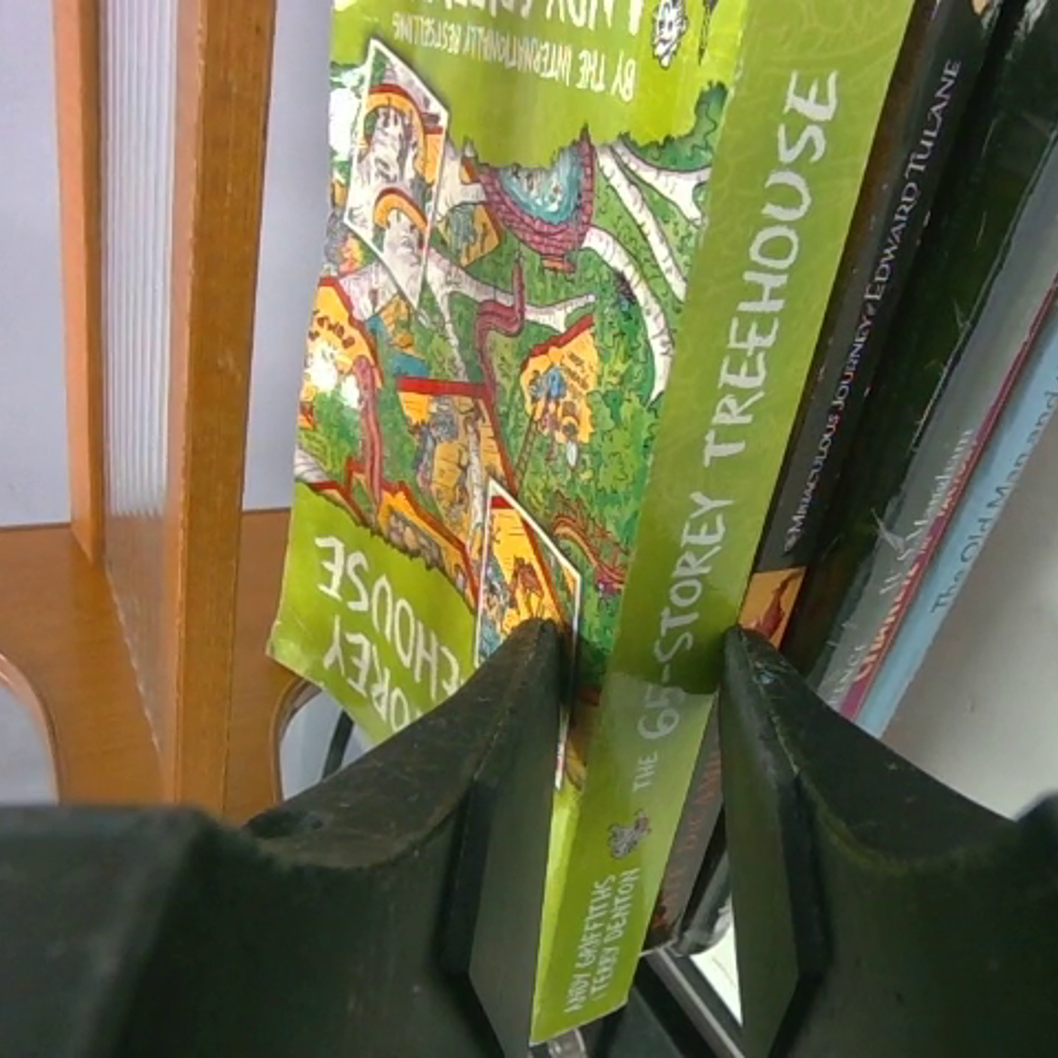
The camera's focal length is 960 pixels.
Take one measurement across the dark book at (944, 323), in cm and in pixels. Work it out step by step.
Physical span ≈ 2.1 cm
Endpoints: (902, 304), (1020, 359)
Apparent span = √((1020 - 902)² + (359 - 304)²) = 130 px
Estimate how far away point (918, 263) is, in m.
0.14
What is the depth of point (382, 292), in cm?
19.6
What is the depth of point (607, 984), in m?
0.18
